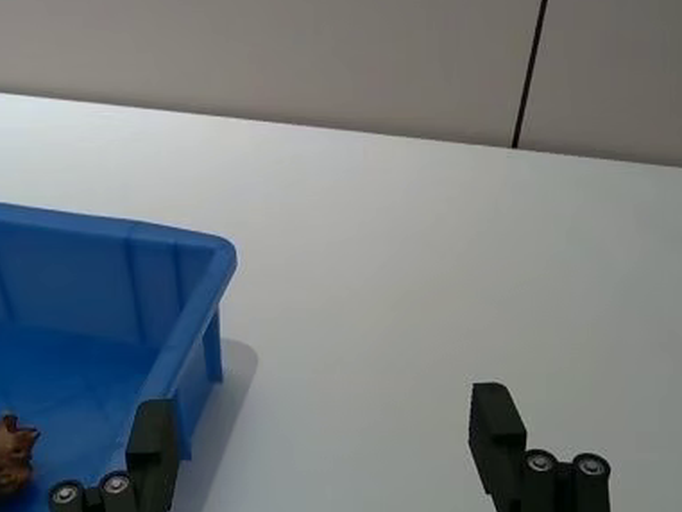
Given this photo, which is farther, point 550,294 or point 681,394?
point 550,294

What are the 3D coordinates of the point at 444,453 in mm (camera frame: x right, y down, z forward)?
(47, 89, 325)

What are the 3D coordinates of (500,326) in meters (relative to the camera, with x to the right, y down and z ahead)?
(0.087, 0.038, 0.392)

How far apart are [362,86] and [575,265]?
0.21 meters

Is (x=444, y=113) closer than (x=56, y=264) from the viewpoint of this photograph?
No

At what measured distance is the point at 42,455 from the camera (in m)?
0.31

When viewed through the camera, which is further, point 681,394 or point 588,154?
point 588,154

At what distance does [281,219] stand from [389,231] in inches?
2.75

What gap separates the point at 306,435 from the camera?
0.33 metres

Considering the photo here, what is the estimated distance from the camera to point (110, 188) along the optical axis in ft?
1.56

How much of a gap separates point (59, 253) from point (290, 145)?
23.9cm

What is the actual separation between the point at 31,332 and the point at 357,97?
0.30 meters

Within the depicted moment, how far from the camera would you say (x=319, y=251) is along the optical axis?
43.4 cm

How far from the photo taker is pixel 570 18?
1.601 feet

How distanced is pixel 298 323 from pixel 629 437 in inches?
6.74

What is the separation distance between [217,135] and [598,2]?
28.8cm

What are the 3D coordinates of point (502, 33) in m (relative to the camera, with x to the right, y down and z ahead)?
(0.114, -0.159, 0.501)

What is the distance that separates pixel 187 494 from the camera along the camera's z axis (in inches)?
11.76

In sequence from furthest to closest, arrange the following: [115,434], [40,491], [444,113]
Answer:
1. [444,113]
2. [115,434]
3. [40,491]

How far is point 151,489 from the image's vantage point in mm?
152

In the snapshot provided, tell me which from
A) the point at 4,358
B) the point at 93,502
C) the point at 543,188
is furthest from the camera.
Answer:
the point at 543,188

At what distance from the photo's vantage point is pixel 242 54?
54.2 centimetres

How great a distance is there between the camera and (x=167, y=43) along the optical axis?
54.6 centimetres
